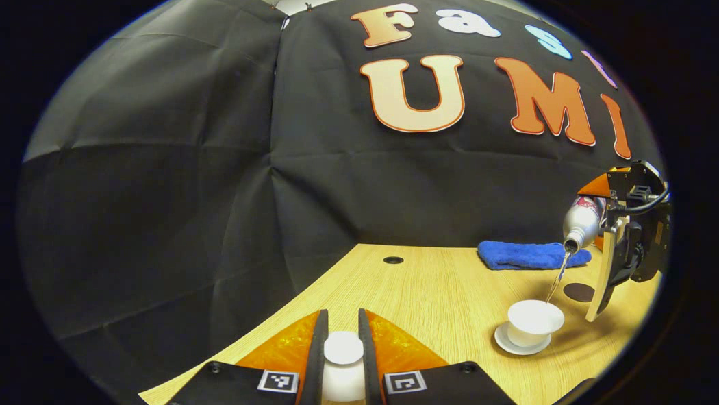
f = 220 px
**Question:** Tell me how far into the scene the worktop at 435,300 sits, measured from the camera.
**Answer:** roughly 13.8 inches

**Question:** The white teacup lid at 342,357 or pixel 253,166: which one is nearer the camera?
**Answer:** the white teacup lid at 342,357

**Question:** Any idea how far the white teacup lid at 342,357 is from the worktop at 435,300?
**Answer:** roughly 13.0 inches

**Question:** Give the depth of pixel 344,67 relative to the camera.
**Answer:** roughly 24.3 inches

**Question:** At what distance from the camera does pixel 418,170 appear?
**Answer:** roughly 24.9 inches

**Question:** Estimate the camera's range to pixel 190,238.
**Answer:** roughly 14.4 inches

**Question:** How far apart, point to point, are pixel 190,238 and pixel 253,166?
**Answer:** roughly 11.7 inches

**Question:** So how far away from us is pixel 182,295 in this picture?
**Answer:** roughly 12.3 inches

